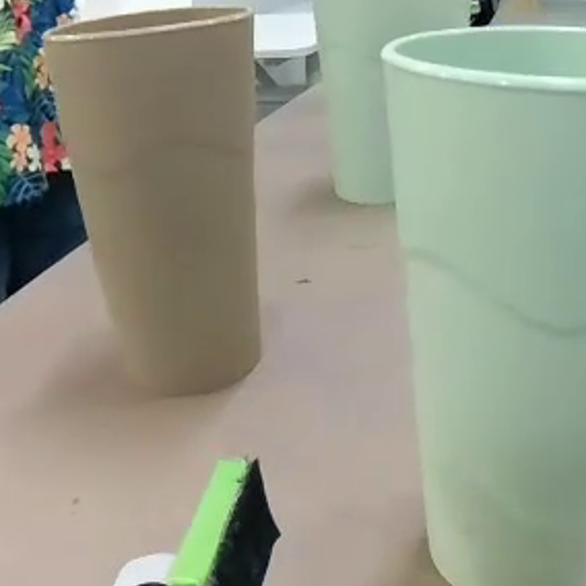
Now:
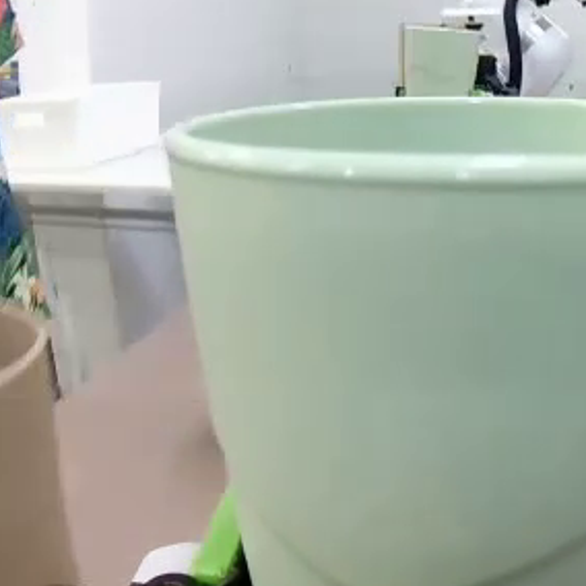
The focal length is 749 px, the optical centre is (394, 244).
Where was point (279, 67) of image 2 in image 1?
out of view
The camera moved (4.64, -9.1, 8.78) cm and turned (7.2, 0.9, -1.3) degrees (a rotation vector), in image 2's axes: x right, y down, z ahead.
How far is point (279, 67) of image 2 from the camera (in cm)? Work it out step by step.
In image 1: out of view, so can't triangulate
Depth: about 334.8 cm
